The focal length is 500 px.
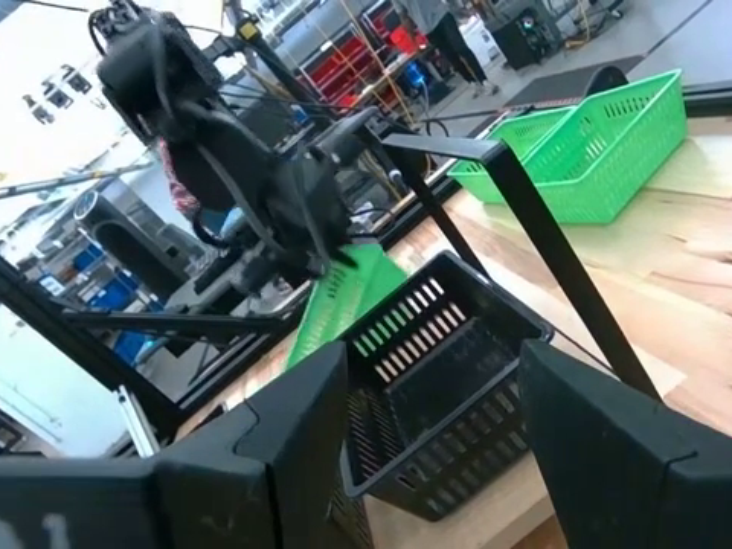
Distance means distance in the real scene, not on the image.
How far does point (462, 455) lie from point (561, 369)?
0.15 meters

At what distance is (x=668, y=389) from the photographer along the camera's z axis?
268 millimetres

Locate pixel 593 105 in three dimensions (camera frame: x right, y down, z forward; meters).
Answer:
(0.254, -0.188, 0.543)

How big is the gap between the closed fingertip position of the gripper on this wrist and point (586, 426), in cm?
3.9

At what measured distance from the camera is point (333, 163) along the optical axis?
1.432 ft

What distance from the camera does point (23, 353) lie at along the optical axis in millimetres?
3489

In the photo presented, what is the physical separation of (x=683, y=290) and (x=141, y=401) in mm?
797

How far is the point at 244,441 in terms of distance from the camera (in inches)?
2.52

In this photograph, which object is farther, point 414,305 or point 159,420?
point 159,420

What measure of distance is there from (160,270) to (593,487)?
212.3 centimetres

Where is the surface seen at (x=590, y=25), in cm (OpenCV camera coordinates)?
(168.5, -186.4, 363.8)

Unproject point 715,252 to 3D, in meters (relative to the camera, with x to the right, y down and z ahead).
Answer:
(0.236, -0.015, 0.323)

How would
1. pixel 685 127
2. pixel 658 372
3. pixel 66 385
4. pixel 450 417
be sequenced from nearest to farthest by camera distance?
pixel 450 417
pixel 658 372
pixel 685 127
pixel 66 385

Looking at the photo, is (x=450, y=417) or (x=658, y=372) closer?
(x=450, y=417)

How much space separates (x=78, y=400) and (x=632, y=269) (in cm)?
408.3

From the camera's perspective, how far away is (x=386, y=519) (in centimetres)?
27.1

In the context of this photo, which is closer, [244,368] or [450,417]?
[450,417]

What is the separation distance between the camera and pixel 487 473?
0.777 feet

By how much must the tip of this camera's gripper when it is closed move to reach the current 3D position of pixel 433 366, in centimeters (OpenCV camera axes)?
(3.6, 4.8, 25.3)

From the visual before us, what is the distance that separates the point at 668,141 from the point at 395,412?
1.171ft

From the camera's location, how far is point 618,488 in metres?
0.07

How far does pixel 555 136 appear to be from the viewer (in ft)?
1.82

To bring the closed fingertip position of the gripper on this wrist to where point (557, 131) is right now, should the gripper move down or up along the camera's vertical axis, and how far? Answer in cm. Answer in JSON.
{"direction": "up", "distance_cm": 18.1}

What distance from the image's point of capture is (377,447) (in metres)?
0.28

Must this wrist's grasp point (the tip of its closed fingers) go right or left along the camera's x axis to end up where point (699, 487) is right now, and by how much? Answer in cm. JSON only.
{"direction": "right", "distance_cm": 2.2}

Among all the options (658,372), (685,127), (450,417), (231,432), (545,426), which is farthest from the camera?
(685,127)
